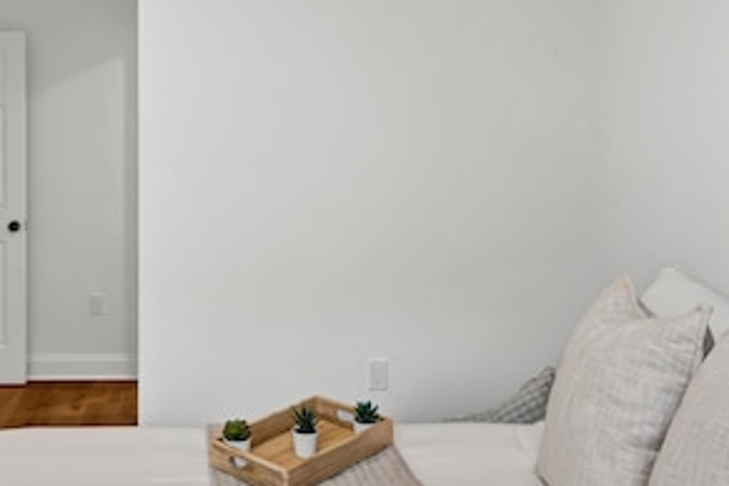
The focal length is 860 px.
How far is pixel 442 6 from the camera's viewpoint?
339 centimetres

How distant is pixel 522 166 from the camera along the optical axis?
11.5 ft

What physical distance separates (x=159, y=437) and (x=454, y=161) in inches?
68.0

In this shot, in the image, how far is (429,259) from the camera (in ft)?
11.4

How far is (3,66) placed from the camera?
15.1 feet

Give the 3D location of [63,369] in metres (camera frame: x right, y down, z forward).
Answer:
(-1.77, 0.75, 4.91)

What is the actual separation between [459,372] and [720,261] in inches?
42.6

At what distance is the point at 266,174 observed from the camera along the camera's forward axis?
3.28 meters

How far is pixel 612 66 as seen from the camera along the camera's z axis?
11.3ft

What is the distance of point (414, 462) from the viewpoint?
2.13 meters

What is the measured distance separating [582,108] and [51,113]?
2943 mm

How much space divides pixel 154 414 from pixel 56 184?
2124 mm

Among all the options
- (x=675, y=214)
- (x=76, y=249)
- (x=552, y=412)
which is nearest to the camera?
(x=552, y=412)

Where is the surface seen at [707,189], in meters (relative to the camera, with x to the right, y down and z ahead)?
(1.01, -0.17, 2.87)

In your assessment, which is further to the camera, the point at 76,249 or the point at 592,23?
the point at 76,249

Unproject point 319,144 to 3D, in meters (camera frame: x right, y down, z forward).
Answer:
(-0.18, -0.38, 3.33)

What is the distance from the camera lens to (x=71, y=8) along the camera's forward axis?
4.78 meters

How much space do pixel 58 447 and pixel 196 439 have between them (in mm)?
348

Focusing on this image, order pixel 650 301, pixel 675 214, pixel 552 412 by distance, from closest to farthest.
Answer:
pixel 552 412 < pixel 650 301 < pixel 675 214

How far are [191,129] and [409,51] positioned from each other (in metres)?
0.89

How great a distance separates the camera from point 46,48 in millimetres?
4763

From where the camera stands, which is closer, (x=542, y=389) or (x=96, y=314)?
(x=542, y=389)

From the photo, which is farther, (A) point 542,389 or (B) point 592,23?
(B) point 592,23
